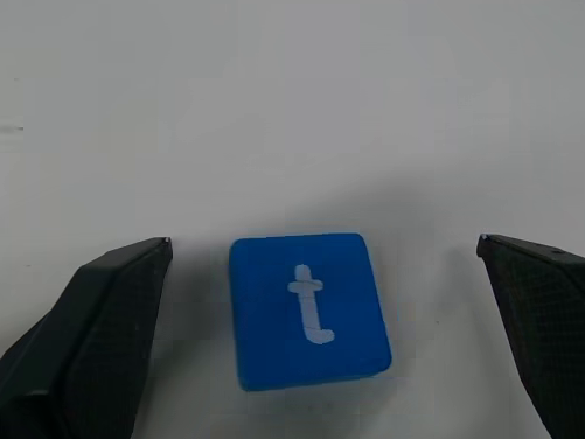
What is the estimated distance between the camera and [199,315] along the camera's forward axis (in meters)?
0.109

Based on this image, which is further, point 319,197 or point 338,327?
point 319,197

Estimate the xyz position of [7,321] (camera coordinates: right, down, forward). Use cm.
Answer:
(-6.4, 2.3, 10.1)

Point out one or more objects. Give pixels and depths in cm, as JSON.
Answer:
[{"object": "blue letter block", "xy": [311, 309], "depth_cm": 10.1}]

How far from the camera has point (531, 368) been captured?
8.4 centimetres

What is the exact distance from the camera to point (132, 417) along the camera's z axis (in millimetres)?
76

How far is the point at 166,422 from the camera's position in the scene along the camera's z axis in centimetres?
9.6

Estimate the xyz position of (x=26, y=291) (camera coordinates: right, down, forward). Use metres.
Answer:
(-0.061, 0.017, 0.104)

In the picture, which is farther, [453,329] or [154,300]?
[453,329]

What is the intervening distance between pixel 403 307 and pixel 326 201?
3.5 centimetres

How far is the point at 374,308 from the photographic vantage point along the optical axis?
0.104m

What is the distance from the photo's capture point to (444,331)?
115 mm

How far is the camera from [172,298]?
10.9 centimetres

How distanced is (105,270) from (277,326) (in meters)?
0.038

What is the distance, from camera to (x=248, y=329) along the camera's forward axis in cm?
9.5

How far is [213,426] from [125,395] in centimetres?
3.0
